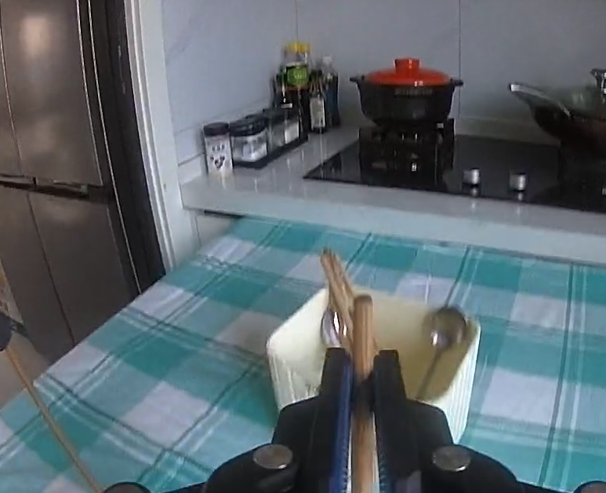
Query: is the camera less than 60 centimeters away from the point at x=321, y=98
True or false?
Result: False.
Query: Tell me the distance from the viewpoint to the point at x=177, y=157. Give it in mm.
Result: 988 millimeters.
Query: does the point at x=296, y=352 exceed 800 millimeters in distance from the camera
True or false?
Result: False.
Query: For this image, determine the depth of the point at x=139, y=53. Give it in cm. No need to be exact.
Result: 84 centimeters.
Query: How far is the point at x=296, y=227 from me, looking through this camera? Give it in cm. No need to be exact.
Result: 89 centimeters.
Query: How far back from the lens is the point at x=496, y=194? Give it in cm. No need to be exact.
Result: 83 centimeters.
